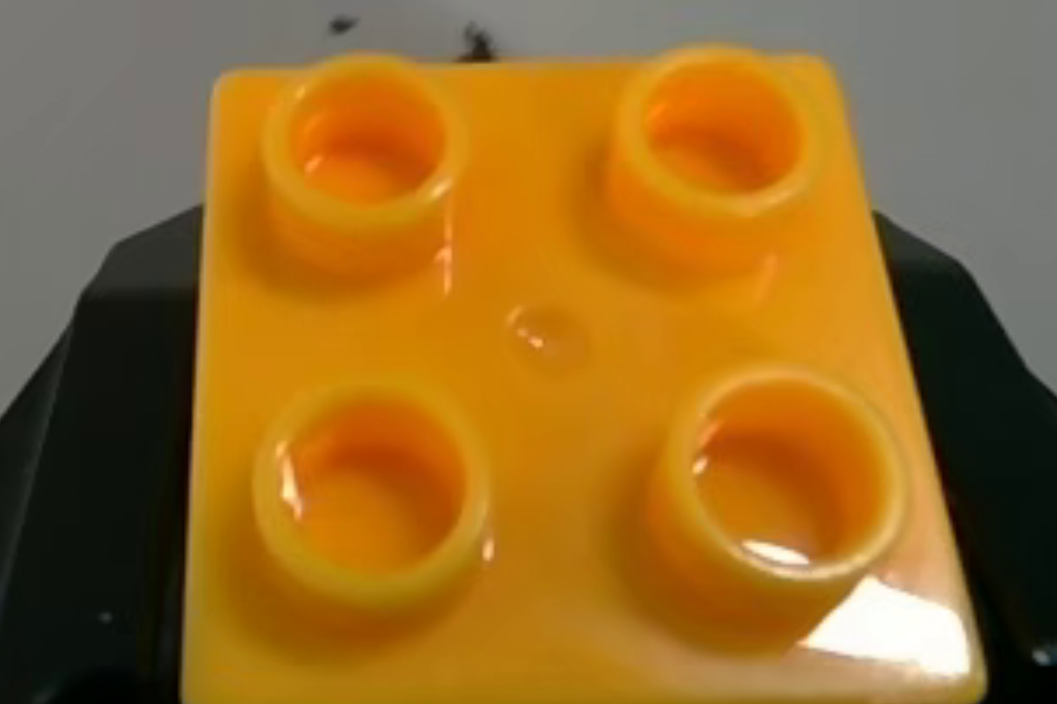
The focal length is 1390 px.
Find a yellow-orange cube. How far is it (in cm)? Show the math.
Position in the image: (575, 548)
Endpoints: (194, 456), (925, 435)
Size in the image = √((925 - 194)² + (456 - 435)²) = 731 px
Actual size ≈ 3.5 cm
Depth = focal length × actual size / size in the image = 1390 × 3.5 / 731 = 6.7 cm
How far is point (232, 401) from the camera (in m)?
0.066
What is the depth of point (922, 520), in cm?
6.3
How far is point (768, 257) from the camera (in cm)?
6.9
